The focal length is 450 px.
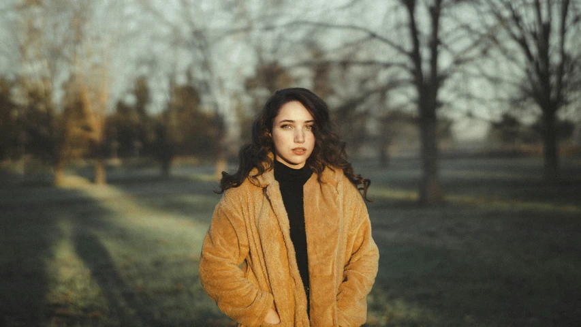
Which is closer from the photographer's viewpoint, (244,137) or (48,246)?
(48,246)

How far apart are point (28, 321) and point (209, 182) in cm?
2170

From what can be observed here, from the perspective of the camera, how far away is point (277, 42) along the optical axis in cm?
1155

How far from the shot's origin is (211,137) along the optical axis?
37.2m

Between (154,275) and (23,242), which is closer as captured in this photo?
(154,275)

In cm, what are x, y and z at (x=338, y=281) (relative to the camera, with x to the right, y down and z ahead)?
(21, 52, 199)

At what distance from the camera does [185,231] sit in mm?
10000

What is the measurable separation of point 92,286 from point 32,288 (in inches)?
28.2

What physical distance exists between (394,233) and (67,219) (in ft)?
28.5

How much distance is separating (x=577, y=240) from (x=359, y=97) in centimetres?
662

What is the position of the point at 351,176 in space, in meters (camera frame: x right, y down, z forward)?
(0.29, 0.06, 2.17)

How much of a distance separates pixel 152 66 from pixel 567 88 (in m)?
24.7

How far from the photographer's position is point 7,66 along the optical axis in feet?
76.8

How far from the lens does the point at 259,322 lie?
6.33ft

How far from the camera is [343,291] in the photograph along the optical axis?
2025 mm

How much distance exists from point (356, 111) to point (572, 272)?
7811 millimetres

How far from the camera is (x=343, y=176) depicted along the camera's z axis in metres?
2.12

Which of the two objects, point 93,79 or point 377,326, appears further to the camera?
point 93,79

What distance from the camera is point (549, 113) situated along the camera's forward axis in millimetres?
14445

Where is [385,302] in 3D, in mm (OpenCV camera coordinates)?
(1019, 1499, 4859)

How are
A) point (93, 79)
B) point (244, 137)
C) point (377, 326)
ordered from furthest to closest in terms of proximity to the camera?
point (93, 79), point (244, 137), point (377, 326)

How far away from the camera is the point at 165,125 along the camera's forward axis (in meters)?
34.6

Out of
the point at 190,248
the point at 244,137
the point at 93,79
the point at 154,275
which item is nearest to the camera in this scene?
the point at 154,275
